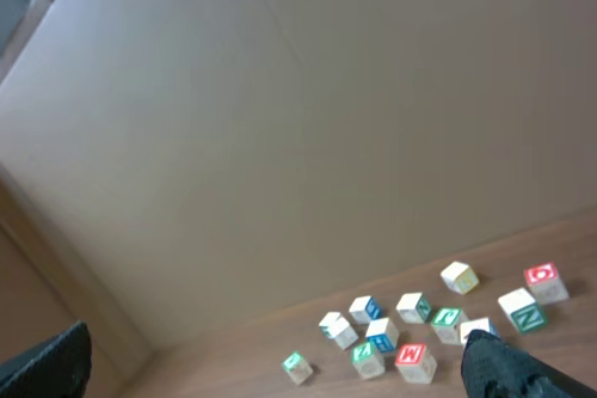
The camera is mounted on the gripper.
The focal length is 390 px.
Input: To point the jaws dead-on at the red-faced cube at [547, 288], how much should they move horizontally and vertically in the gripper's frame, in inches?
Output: Move 11.5 in right and 7.2 in down.
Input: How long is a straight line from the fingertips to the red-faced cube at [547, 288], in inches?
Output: About 17.3 in from the red-faced cube at [547, 288].
